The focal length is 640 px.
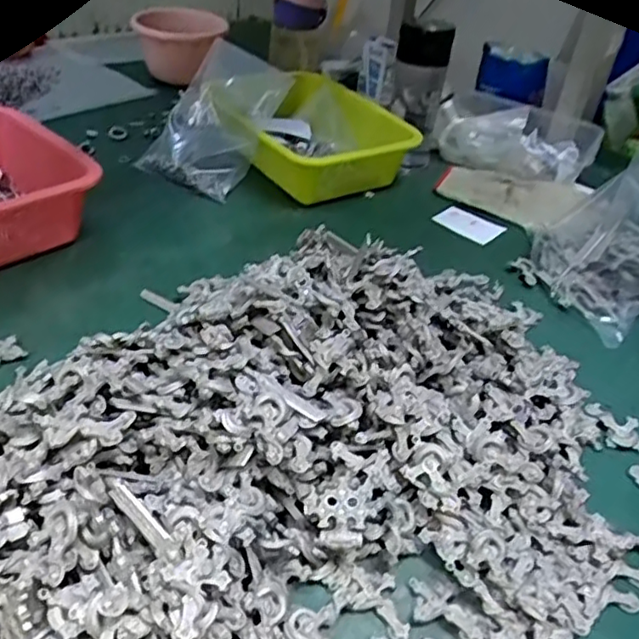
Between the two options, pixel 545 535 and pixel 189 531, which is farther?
pixel 545 535

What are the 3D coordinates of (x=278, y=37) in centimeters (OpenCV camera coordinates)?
(-6.3, -43.0, 98.5)

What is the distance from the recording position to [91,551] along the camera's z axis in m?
0.346

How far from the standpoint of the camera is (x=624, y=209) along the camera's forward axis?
72.6cm

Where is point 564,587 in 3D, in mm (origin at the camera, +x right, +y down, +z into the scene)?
(144, 158, 380)

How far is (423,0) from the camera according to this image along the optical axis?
8.290 ft

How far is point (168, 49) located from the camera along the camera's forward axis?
103.7 centimetres

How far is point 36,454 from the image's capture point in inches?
14.32

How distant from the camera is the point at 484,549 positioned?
1.269 ft

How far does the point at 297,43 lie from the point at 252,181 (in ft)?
1.023

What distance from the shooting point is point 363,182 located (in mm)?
831

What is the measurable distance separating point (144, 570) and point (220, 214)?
49.0cm

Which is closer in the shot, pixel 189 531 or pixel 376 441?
pixel 189 531

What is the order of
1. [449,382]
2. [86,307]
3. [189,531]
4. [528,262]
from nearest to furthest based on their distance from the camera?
[189,531], [449,382], [86,307], [528,262]

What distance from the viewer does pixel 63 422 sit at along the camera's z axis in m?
0.376

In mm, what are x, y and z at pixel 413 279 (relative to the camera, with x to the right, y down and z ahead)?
(74, -31, 510)

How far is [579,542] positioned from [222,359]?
0.259m

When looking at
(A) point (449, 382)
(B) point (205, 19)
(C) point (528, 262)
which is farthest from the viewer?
(B) point (205, 19)

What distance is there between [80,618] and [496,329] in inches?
13.77

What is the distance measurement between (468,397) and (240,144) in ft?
1.625

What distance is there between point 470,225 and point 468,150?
220mm

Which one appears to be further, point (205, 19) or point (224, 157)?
point (205, 19)

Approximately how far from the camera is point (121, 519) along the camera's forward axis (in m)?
0.360
